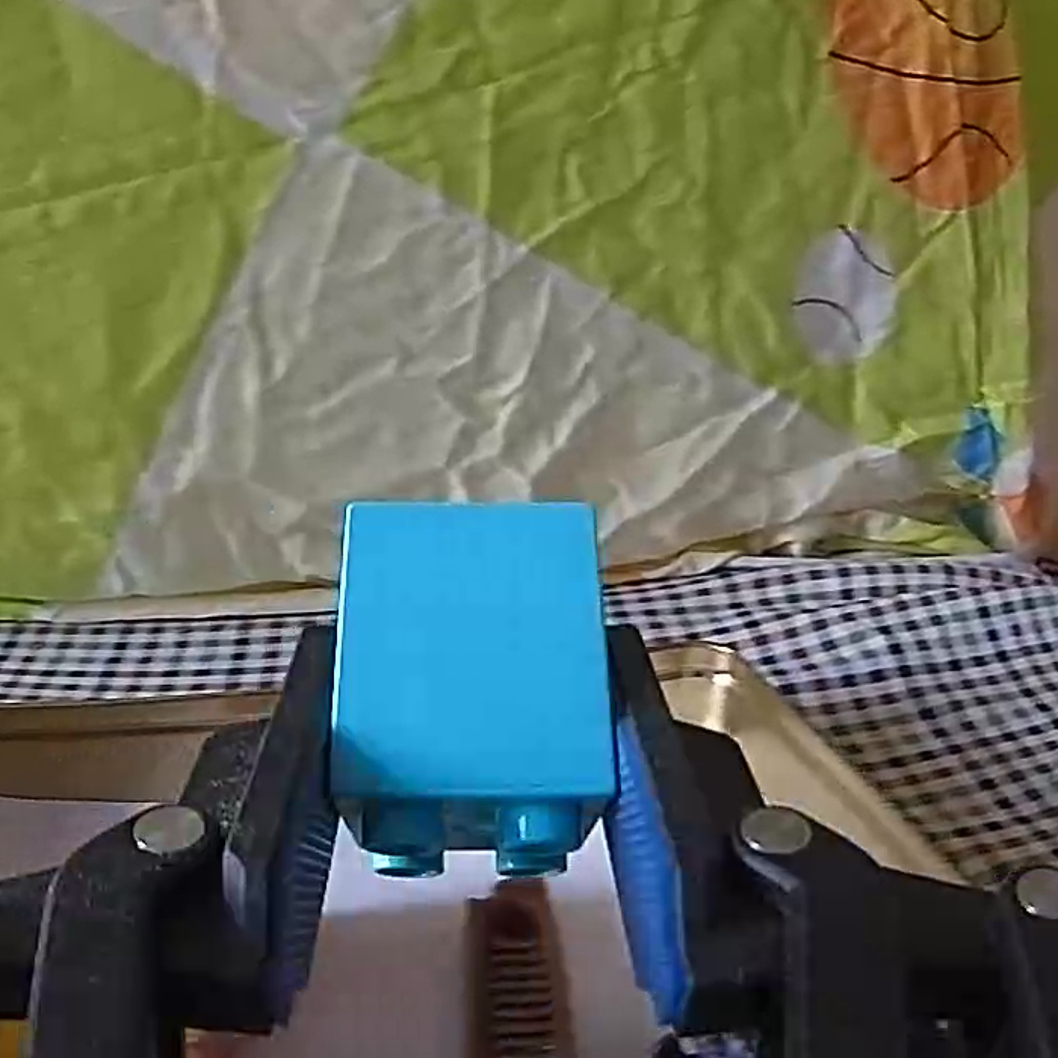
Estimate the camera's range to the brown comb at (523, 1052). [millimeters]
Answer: Somewhere near 173 millimeters.
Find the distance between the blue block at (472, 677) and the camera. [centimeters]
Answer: I'd say 10.1 centimeters.
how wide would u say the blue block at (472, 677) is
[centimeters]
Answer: Best guess: 3.1 centimeters.
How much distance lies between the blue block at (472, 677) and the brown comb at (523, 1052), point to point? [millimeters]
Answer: Looks like 136 millimeters.
